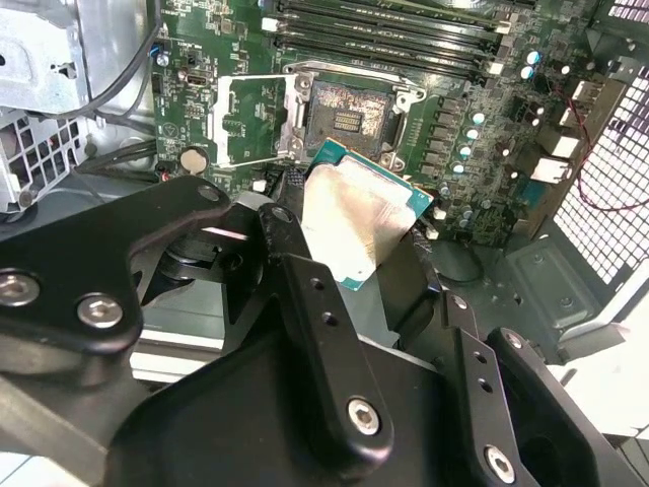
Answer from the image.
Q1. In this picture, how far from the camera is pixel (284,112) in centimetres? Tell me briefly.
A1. Roughly 29.5 cm from the viewpoint.

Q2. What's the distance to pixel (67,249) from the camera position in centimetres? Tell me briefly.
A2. Maybe 7.0 cm.

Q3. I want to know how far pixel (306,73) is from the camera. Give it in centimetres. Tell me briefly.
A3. 27.5 cm from the camera.

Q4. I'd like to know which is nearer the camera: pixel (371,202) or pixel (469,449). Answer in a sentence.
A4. Pretty sure it's pixel (469,449).

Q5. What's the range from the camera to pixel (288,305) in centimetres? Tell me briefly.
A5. Around 8.1 cm.

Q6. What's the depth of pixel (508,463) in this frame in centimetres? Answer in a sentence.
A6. The depth is 6.6 cm.

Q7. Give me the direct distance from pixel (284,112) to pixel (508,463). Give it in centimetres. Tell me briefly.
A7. Approximately 27.1 cm.

